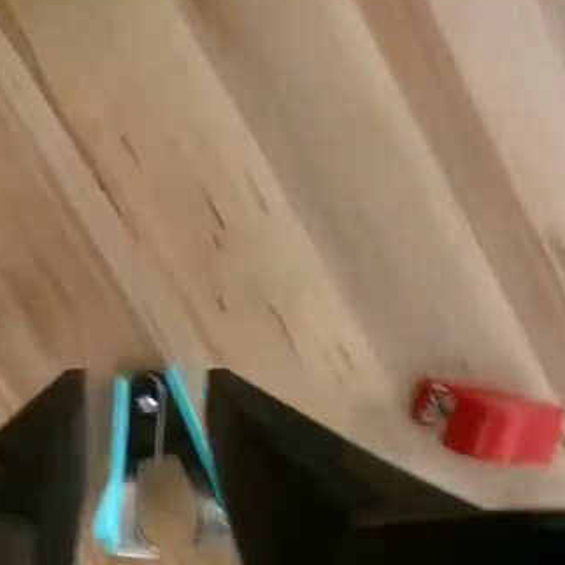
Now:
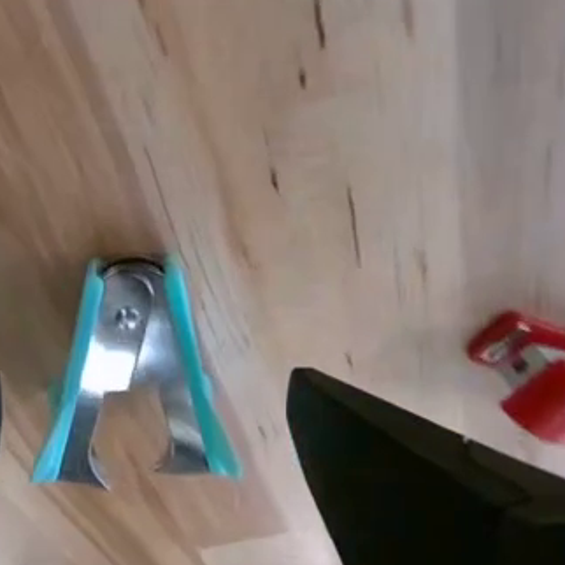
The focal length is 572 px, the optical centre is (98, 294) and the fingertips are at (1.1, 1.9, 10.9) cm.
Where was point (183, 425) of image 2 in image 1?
[208, 501]
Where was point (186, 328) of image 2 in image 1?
[190, 416]
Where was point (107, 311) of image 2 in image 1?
[132, 404]
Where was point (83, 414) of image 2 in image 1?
[129, 491]
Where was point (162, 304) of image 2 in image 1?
[170, 401]
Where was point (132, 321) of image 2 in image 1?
[150, 408]
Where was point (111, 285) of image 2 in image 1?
[133, 383]
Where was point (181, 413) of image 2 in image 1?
[204, 491]
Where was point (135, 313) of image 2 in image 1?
[151, 402]
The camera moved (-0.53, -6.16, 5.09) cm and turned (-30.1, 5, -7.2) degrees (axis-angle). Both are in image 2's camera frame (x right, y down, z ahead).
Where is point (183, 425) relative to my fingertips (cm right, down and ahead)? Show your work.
Same point in image 1: (208, 501)
Lens distortion: small
Corrected for the turn = (208, 501) rotated by (30.1, -5, 7.2) degrees = (145, 199)
Disparity in y = 199 - 425 = -226 px
Pixels from centre = 199 - 294 = -95 px
Depth = (focal length * move down - pixels from centre * move ahead) / disparity = (572 * (-6.16) - (-95) * 5.09) / (-226) = (-3523.52 - (-483.55)) / (-226) = -3039.97 / (-226) = 13.5 cm
Right of the camera = (x - centre x) * depth / focal length = (183 - 98) * 13.5 / 572 = 2.0 cm
Down from the camera = (y - centre y) * depth / focal length = (425 - 294) * 13.5 / 572 = 3.1 cm
From the fingertips = (right, down, depth) - fingertips = (2.0, 3.1, 13.5) - (1.1, 1.9, 10.9) = (0.9, 1.2, 2.6) cm
Between the fingers? no
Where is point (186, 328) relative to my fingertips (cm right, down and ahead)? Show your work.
Same point in image 1: (190, 416)
Lens distortion: small
Corrected for the turn = (190, 416) rotated by (30.1, -5, 7.2) degrees = (143, 116)
Disparity in y = 116 - 328 = -212 px
Pixels from centre = 116 - 294 = -178 px
Depth = (focal length * move down - pixels from centre * move ahead) / disparity = (572 * (-6.16) - (-178) * 5.09) / (-212) = (-3523.52 - (-906.02)) / (-212) = -2617.5 / (-212) = 12.3 cm
Right of the camera = (x - centre x) * depth / focal length = (186 - 98) * 12.3 / 572 = 1.9 cm
Down from the camera = (y - centre y) * depth / focal length = (328 - 294) * 12.3 / 572 = 0.7 cm
From the fingertips = (right, down, depth) - fingertips = (1.9, 0.7, 12.3) - (1.1, 1.9, 10.9) = (0.8, -1.2, 1.4) cm
Between the fingers? no
